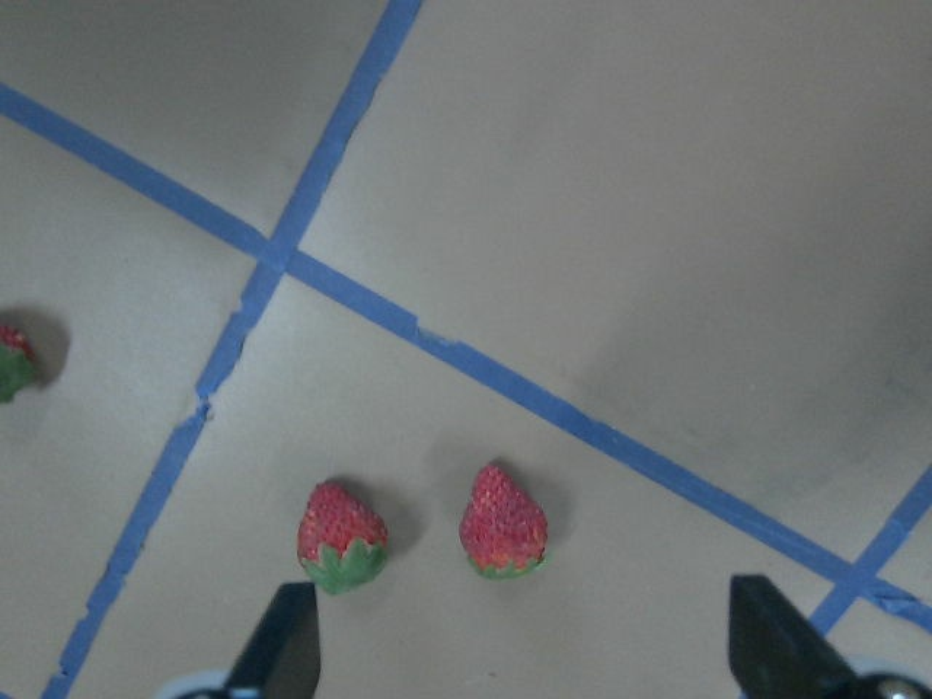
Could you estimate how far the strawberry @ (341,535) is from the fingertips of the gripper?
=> Looks like 90mm.
